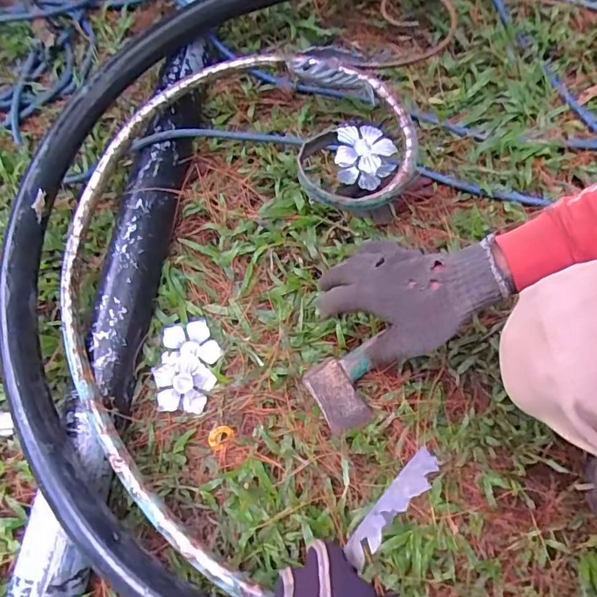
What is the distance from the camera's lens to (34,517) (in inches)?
20.58

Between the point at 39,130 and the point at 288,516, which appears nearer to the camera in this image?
the point at 288,516

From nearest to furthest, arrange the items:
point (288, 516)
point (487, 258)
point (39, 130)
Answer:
1. point (487, 258)
2. point (288, 516)
3. point (39, 130)

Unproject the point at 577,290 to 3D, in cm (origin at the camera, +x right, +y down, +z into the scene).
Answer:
(18.5, -0.6, 31.9)

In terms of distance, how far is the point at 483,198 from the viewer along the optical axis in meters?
0.726

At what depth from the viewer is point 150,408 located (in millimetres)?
610

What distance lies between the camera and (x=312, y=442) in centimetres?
59.0

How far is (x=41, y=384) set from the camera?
535mm

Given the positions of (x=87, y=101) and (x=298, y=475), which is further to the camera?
(x=87, y=101)

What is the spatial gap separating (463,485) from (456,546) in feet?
0.224

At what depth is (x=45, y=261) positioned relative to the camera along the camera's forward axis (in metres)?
0.696

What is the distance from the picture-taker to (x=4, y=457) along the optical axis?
0.595 m

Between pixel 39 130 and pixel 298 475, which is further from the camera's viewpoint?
pixel 39 130

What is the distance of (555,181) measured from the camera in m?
0.740

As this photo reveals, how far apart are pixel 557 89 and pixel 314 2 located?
0.448 metres

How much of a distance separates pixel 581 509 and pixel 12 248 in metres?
0.751

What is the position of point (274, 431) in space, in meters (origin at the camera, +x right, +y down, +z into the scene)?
(-0.030, 0.164, 0.591)

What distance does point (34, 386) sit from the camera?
0.526m

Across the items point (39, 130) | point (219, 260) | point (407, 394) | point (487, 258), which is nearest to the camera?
point (487, 258)

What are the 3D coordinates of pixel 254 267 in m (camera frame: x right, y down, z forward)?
(-0.061, -0.043, 0.668)

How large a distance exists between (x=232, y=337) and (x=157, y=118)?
34.7 centimetres

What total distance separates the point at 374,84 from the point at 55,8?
2.245 ft

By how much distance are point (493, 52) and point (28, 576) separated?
0.991 m
